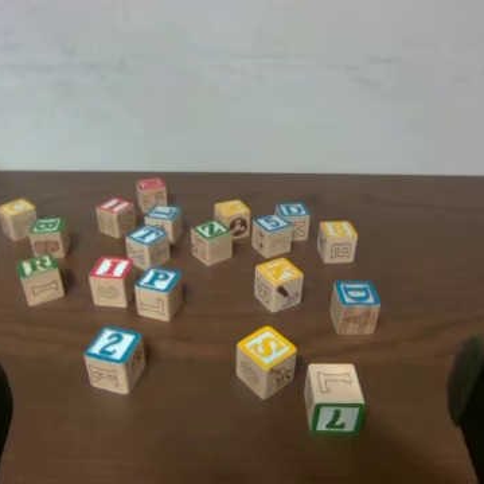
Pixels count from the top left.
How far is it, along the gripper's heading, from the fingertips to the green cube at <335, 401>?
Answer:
It's 4.7 in.
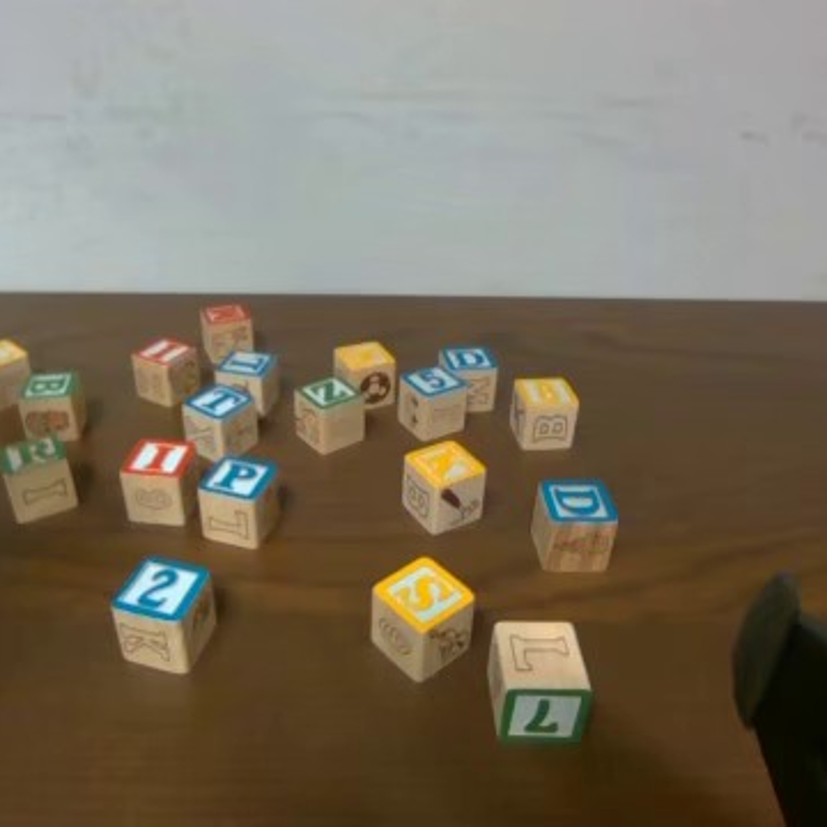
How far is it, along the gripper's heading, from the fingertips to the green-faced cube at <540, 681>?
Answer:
It's 4.8 in.
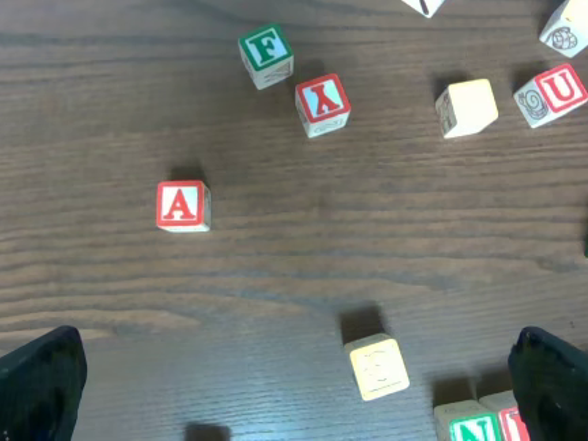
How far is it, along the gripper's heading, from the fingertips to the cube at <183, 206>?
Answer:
It's 7.3 in.
